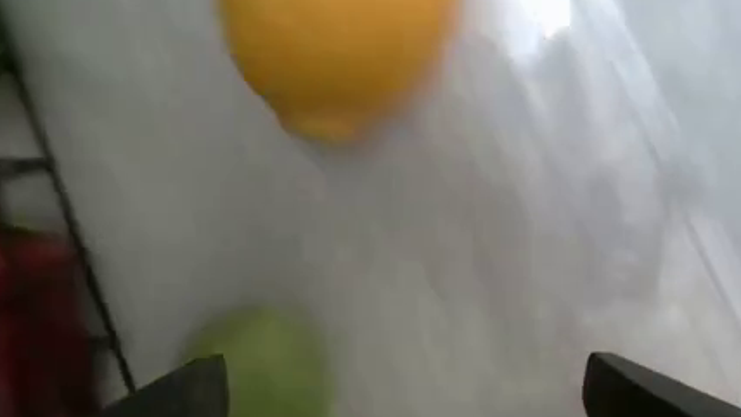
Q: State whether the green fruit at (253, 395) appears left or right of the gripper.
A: Left.
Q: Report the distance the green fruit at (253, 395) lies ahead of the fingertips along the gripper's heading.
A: Approx. 5.4 centimetres.
